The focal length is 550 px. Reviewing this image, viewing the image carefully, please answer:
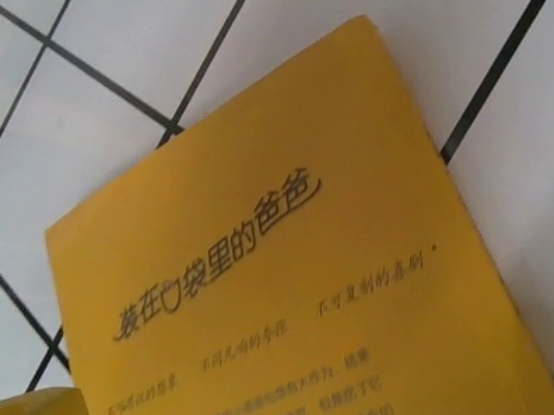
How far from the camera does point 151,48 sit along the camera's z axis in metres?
0.23

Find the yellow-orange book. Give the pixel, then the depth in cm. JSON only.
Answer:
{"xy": [321, 330], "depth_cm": 14.7}

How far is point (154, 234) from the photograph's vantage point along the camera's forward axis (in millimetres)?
187

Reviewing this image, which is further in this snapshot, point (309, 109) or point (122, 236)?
point (122, 236)

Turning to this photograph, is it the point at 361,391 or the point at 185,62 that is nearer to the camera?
the point at 361,391

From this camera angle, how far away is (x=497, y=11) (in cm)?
15.1

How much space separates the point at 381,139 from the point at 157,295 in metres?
0.09

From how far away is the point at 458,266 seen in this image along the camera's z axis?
131 mm

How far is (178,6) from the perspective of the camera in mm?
222

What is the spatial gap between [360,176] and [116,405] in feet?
0.35

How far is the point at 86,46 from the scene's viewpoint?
0.819ft

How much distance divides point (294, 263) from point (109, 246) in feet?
0.25

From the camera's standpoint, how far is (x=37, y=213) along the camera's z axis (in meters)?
0.25

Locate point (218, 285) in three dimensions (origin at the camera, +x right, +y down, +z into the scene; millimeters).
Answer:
(-17, 23, 167)

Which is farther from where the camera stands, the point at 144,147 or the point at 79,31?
the point at 79,31

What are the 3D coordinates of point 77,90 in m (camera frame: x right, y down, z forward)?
(-0.086, -0.051, 0.247)

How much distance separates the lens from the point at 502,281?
5.02 inches

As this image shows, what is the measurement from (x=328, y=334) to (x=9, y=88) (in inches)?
8.40
